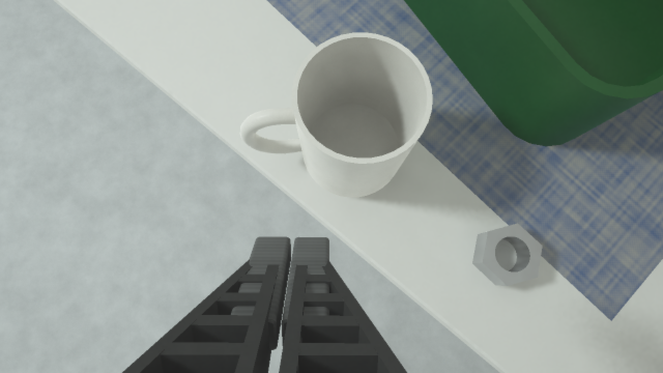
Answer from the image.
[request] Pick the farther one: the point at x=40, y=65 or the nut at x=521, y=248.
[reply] The point at x=40, y=65.
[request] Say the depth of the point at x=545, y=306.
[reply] 292 mm.
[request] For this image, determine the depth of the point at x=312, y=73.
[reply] 242 mm.
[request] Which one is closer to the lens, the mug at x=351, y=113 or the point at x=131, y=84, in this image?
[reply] The mug at x=351, y=113.
